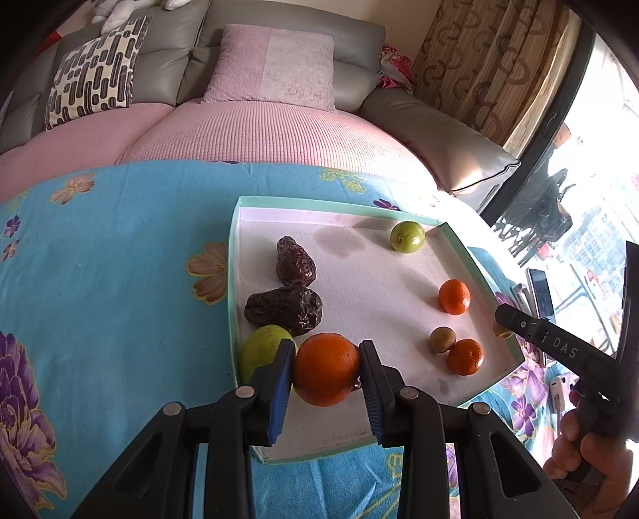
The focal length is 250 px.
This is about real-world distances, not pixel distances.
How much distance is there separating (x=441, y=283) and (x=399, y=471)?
0.723 ft

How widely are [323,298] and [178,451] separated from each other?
17.7cm

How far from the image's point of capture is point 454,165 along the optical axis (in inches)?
20.81

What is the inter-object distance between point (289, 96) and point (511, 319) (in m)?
0.74

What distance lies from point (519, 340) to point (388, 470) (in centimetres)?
26.9

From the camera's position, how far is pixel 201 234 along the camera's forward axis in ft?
0.73

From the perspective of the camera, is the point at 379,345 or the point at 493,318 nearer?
the point at 379,345

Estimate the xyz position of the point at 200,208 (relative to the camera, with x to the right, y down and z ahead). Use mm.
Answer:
(-140, -83, 244)

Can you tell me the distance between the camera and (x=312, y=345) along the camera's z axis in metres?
0.10

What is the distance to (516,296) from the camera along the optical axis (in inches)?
12.94

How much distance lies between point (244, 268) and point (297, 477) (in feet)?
0.57

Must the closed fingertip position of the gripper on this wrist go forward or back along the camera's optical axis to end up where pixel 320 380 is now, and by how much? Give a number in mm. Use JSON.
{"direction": "back", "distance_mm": 36}

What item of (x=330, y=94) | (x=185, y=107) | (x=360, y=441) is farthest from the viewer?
(x=330, y=94)

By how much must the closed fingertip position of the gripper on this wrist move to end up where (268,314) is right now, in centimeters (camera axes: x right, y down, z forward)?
(-3.9, -1.2, 3.9)

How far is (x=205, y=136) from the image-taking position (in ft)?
1.17

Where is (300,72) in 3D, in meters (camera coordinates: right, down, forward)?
(-0.068, -0.621, 0.530)

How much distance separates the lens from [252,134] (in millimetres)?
391

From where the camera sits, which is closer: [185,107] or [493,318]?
[493,318]

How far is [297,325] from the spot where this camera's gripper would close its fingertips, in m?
0.04

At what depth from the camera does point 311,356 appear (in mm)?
98

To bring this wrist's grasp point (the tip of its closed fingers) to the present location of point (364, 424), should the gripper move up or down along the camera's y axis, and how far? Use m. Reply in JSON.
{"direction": "down", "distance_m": 0.071}

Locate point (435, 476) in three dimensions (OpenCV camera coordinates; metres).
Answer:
(0.027, 0.047, 0.040)

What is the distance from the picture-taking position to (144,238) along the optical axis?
198mm

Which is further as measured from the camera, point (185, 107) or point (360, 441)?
point (185, 107)

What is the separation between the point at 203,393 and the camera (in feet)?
0.46

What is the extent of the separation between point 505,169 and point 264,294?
0.74m

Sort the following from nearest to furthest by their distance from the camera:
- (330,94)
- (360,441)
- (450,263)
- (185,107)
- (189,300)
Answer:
1. (360,441)
2. (189,300)
3. (450,263)
4. (185,107)
5. (330,94)
